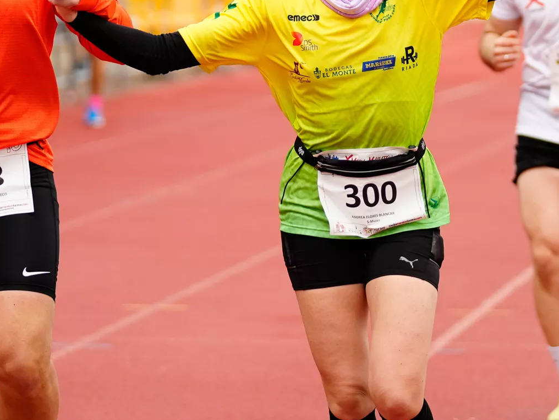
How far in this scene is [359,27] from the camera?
485cm

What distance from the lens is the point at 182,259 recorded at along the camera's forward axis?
419 inches

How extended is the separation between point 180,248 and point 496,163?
4.54m

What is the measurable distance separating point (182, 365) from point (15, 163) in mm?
3369

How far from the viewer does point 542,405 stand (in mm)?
7340

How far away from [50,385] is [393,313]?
2.93ft

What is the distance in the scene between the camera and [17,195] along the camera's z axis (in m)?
4.81

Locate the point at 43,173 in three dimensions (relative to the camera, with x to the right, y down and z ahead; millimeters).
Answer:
(-605, -93, 4913)

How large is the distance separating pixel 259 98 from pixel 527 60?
13316 millimetres

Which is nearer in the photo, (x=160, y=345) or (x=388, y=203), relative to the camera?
(x=388, y=203)

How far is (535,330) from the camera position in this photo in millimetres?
8717

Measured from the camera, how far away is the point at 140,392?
24.9ft

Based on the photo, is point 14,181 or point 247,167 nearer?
point 14,181

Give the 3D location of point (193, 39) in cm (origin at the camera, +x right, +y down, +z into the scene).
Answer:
(-22, -43, 485)

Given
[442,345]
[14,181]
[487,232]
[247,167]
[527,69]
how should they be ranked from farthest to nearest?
[247,167] > [487,232] > [442,345] > [527,69] > [14,181]

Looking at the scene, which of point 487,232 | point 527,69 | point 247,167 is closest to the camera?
point 527,69

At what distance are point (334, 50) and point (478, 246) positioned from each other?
6274 mm

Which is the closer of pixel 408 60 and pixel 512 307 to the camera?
pixel 408 60

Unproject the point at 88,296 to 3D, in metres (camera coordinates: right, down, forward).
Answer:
(-0.95, 0.43, 9.58)

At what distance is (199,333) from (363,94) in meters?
4.01

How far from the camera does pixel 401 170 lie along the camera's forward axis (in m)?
4.92

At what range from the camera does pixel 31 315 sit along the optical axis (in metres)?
4.74

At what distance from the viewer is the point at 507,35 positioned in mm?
5584
